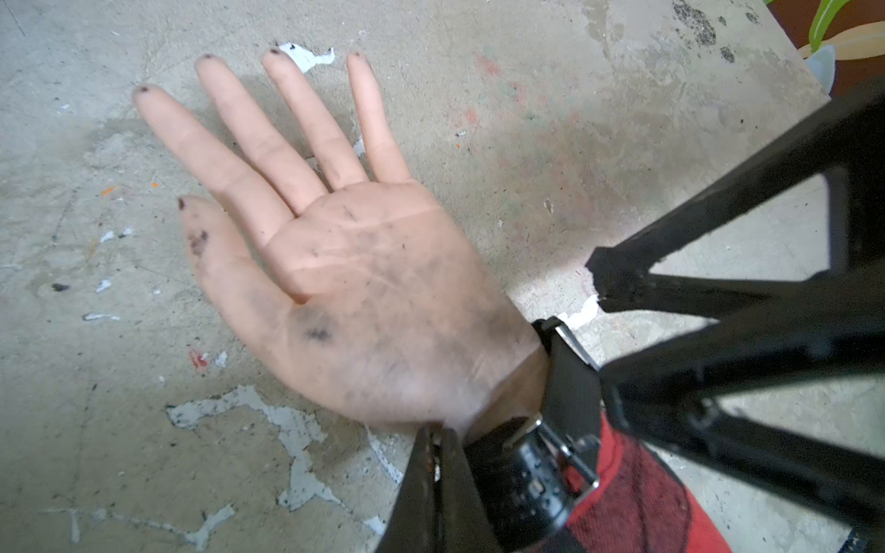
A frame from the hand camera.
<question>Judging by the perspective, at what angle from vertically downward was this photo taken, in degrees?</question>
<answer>23</answer>
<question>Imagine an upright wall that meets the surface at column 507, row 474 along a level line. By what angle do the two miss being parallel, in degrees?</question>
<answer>55</answer>
